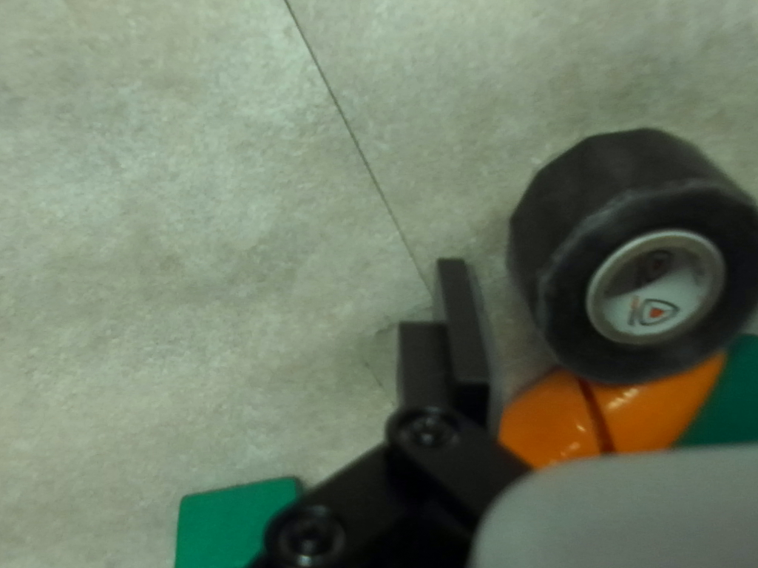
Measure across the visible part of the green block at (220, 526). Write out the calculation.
Physical size ≈ 3.8 cm
Opposite edges: (174, 567), (274, 479)
Apparent size = √((274 − 174)² + (567 − 479)²) = 133 px
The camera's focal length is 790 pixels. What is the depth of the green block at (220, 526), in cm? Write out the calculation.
Depth = focal length × physical size / apparent size = 790 × 3.8 / 133 = 22.6 cm
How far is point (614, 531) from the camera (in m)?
0.074
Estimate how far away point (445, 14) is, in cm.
17.1
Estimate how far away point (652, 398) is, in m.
0.201
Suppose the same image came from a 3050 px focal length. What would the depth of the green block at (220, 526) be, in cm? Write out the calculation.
Depth = focal length × physical size / apparent size = 3050 × 3.8 / 133 = 87.1 cm
